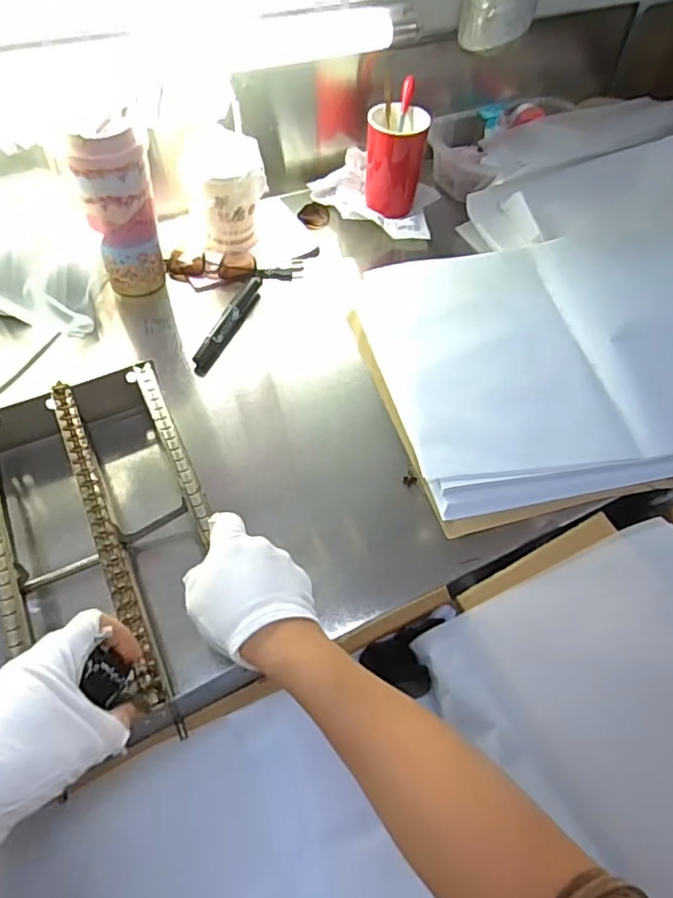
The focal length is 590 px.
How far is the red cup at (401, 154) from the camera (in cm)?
78.8
